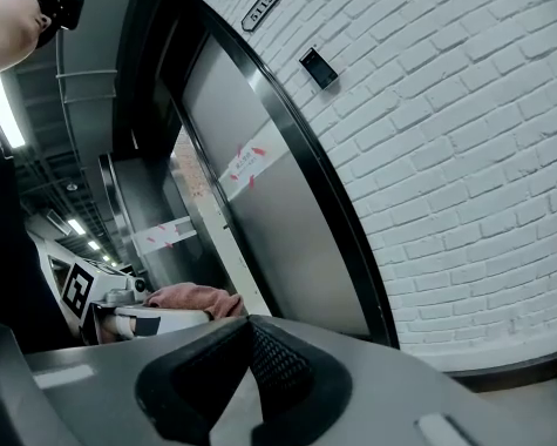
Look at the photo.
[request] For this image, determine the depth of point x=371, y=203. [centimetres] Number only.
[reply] 55.6
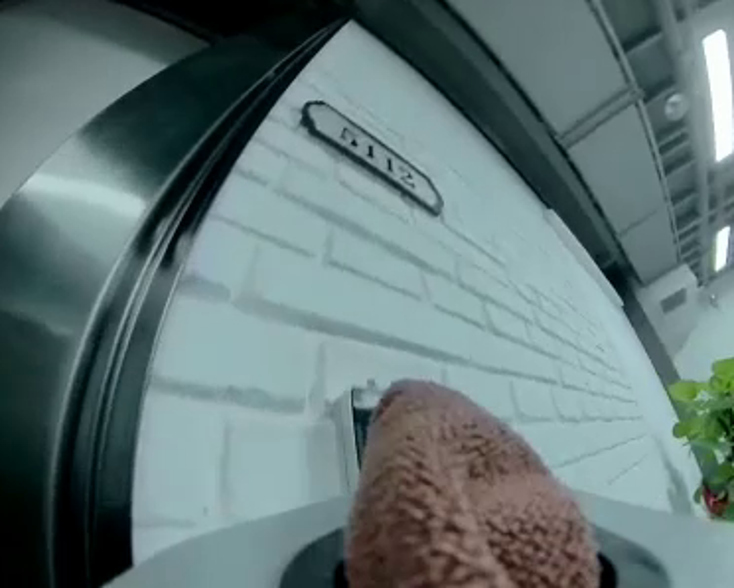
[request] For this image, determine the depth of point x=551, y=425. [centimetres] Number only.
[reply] 33.3
